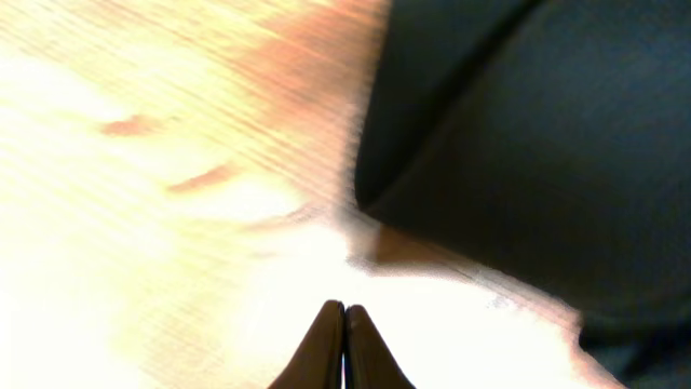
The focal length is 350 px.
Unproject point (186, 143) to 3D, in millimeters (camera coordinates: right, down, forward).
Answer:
(-51, -17, 111)

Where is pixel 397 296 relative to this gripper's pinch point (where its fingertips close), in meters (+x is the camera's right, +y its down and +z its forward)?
(0.016, -0.004, 0.010)

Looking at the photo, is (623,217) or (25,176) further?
(25,176)

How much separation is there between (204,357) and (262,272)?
0.049 m

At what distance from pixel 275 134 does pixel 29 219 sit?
119 millimetres

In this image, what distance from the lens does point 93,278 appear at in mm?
140

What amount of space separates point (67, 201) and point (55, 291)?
1.81 inches

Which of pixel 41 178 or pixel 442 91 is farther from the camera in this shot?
pixel 41 178

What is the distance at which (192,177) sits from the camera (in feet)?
0.373

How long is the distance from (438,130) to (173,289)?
0.359 ft

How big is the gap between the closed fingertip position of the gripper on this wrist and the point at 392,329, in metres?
0.021

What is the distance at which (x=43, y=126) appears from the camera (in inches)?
4.95

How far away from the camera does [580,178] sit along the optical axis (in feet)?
0.274

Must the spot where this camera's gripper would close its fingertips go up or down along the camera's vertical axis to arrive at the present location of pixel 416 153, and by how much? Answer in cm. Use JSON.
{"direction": "up", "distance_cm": 4.5}

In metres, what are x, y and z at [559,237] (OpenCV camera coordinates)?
(0.054, 0.010, 0.088)

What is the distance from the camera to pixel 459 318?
0.101m

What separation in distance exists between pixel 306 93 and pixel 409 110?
29 mm

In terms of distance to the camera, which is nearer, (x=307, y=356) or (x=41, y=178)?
(x=307, y=356)

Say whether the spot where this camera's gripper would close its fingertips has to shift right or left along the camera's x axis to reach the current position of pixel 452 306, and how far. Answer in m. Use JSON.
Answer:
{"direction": "right", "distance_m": 0.031}

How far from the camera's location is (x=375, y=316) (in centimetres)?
10.9

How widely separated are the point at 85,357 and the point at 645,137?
0.714 ft

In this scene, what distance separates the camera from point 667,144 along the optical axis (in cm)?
7.7

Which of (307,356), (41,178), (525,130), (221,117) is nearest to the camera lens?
(307,356)

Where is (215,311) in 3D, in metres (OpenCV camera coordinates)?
(-0.048, 0.042, 0.127)

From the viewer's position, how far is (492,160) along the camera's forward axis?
8.8cm

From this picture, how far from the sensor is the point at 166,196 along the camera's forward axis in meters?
0.119

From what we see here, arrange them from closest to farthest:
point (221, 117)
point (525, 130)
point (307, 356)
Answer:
point (307, 356)
point (525, 130)
point (221, 117)
